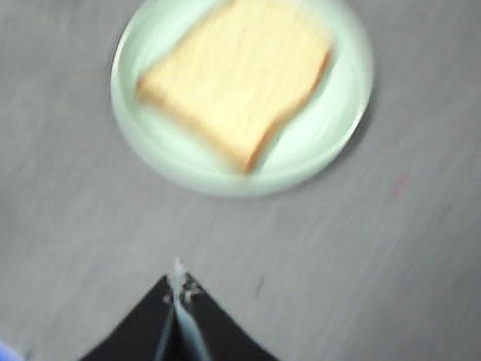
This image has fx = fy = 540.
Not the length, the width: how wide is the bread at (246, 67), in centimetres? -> Somewhere near 11.2 cm.
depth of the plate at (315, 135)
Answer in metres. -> It's roughly 0.426 m from the lens.
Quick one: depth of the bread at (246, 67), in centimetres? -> Somewhere near 43.1 cm.
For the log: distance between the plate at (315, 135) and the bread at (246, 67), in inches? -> Somewhere around 3.0 in.
